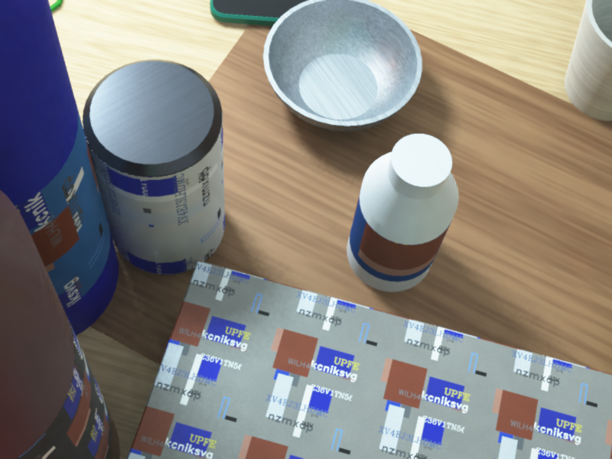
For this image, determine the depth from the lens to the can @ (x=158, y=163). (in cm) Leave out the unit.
43.1

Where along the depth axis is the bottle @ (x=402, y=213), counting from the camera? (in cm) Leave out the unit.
47.1

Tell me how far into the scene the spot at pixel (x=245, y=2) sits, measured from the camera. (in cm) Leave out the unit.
62.0

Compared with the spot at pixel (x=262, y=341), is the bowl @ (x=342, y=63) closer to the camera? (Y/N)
N

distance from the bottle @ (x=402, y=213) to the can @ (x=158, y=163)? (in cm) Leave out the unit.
12.5

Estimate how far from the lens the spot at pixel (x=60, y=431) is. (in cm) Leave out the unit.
35.7

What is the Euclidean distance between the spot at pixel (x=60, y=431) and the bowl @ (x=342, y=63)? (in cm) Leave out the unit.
33.3

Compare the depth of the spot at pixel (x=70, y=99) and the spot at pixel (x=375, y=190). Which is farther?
spot at pixel (x=375, y=190)

